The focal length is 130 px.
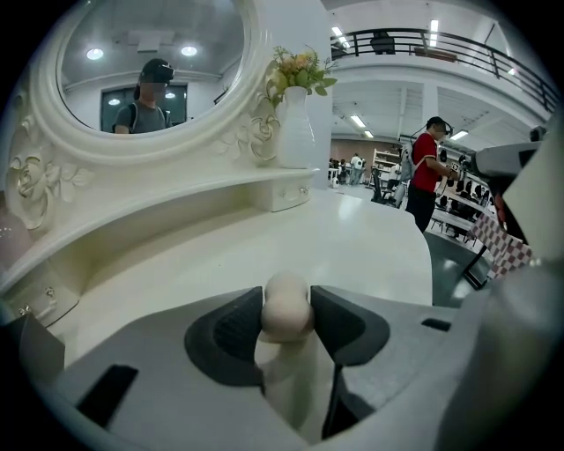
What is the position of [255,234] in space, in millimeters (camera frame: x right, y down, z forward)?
(-47, 21, 214)

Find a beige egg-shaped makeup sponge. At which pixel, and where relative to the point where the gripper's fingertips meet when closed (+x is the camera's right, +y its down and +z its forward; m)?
[286, 306], offset (-0.006, 0.004, -0.029)

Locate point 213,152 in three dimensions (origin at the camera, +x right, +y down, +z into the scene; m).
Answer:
(-0.150, -0.148, 0.248)

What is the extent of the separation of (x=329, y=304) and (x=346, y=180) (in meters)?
5.211

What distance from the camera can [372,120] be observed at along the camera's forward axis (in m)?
2.948

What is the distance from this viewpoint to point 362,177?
4297 mm

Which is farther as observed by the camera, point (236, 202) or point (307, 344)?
point (236, 202)

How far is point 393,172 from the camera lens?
328.3 centimetres

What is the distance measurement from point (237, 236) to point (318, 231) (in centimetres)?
13.6

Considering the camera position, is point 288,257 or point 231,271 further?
point 288,257

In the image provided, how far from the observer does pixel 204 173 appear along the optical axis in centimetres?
24.7

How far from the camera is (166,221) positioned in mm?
205

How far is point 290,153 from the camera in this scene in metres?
0.297

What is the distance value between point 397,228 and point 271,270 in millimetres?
272

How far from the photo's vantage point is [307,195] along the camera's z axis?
347mm

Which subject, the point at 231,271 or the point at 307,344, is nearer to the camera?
the point at 307,344

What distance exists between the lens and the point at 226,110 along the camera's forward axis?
0.222 metres

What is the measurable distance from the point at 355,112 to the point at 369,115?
1.362ft
